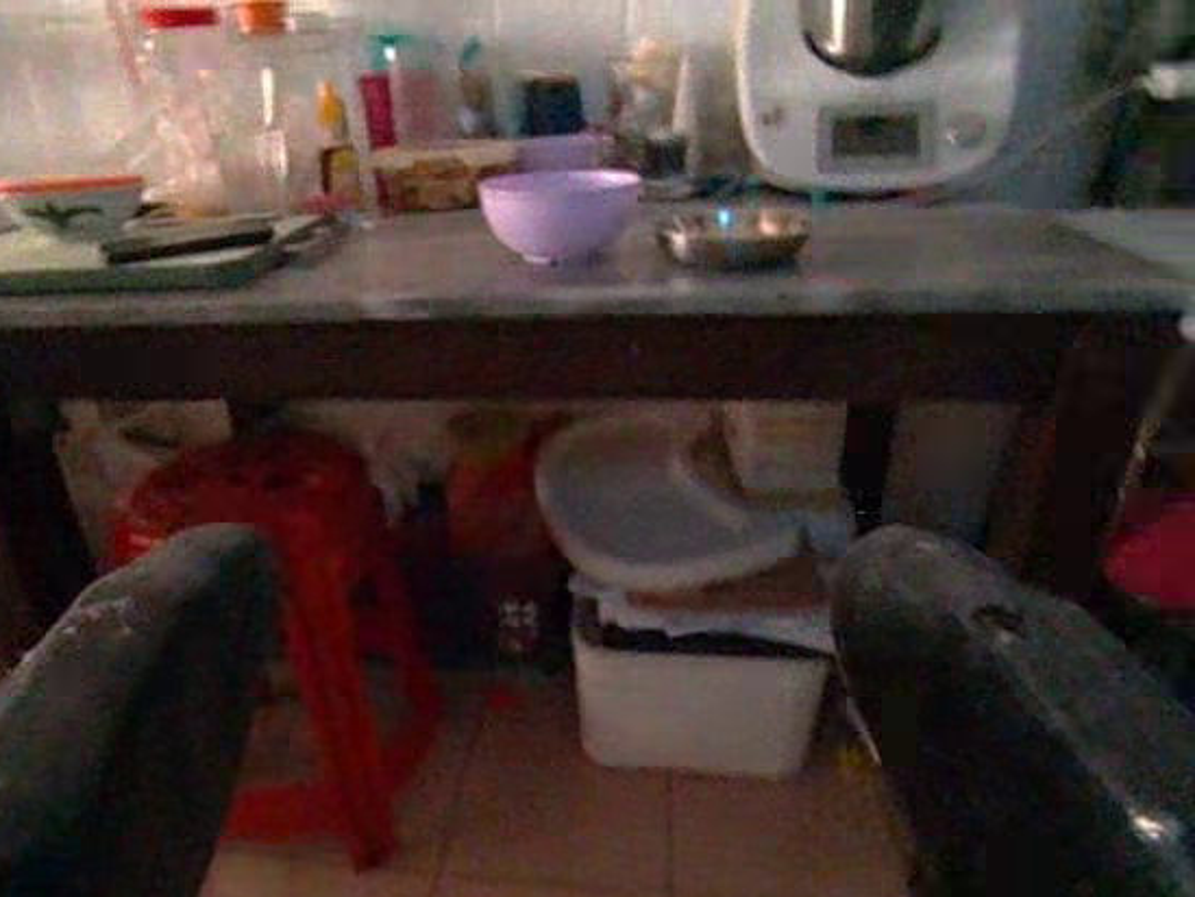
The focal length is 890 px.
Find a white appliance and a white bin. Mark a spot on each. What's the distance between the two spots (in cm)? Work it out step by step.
White appliance: at (882, 88), depth ≈ 92.8 cm
White bin: at (697, 665), depth ≈ 106.2 cm
Difference in the image plane ≈ 65.0 cm
Depth difference = 106.2 − 92.8 = 13.4 cm
Total distance = √(difference in the image plane² + depth difference²) = √(65.0² + 13.4²) = 66.4 cm
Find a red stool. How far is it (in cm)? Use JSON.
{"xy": [314, 564], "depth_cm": 91.6}
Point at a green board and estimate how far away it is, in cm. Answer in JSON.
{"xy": [42, 257], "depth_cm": 81.5}
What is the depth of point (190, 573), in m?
0.080
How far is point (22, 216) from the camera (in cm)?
83.7
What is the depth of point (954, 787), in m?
0.076
